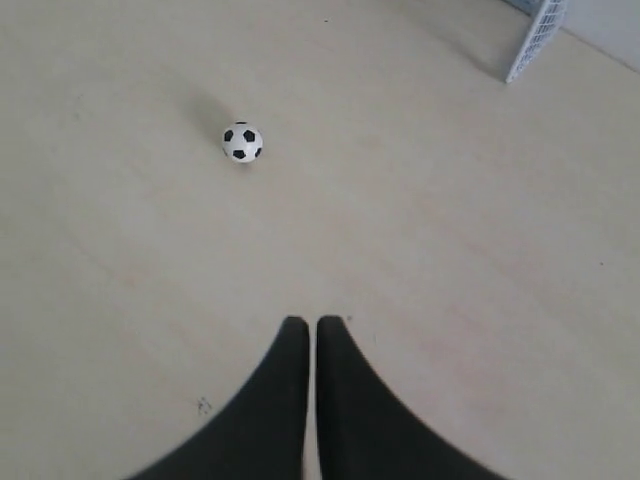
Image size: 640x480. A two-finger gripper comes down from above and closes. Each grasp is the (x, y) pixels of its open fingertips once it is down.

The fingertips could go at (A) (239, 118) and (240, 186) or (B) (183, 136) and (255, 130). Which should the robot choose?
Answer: A

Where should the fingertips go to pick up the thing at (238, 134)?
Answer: [[215, 160], [275, 141]]

